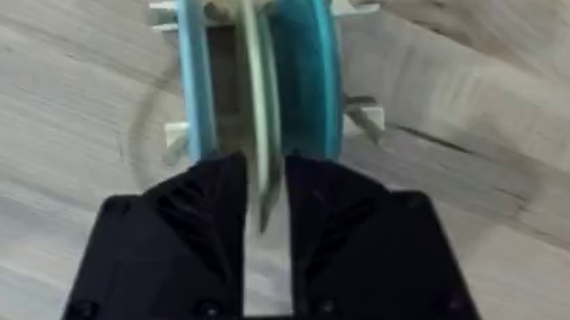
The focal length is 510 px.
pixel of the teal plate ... <308, 44>
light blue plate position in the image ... <187, 66>
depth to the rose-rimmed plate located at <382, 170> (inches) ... not found
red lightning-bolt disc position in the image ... no red lightning-bolt disc visible
